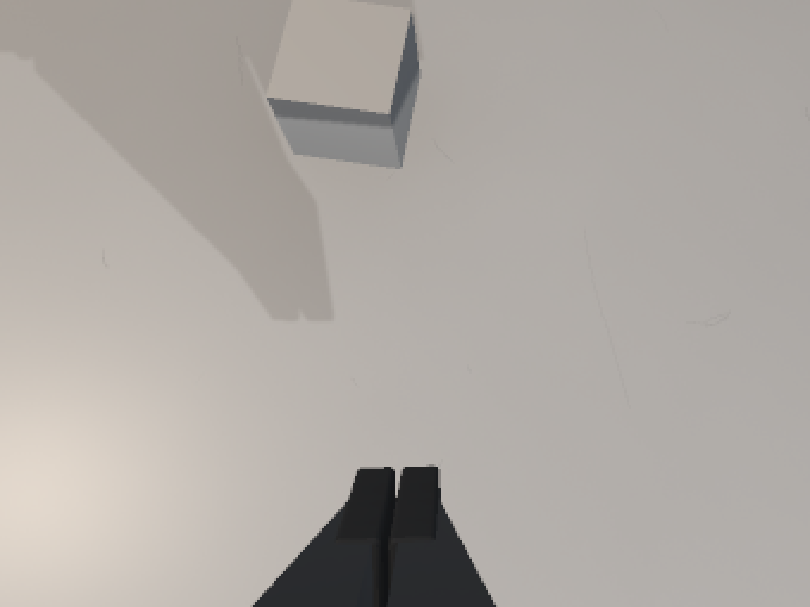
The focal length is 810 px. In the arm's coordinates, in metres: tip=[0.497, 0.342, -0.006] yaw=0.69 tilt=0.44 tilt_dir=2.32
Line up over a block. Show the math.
Block: pixel (346, 79)
Where the gripper would land: (419, 526)
Offset right in the picture ≈ -0.013 m
Offset up in the picture ≈ 0.093 m
Picture right, in the arm's axes = (cos(yaw), sin(yaw)) = (cos(0.69), sin(0.69)) = (0.771, 0.637)
Picture up, in the arm's axes = (-sin(yaw), cos(yaw)) = (-0.637, 0.771)
Move = offset right · picture right + offset up · picture up = -0.013 · (0.771, 0.637) + 0.093 · (-0.637, 0.771) = (-0.069, 0.063) m
Target = tip + move = (0.497, 0.342) + (-0.069, 0.063) = (0.428, 0.405) m
Distance to move = √((-0.069)² + 0.063²) = 0.093 m
Lined up already (within 0.02 m)? 0.093 ≥ 0.02, so no
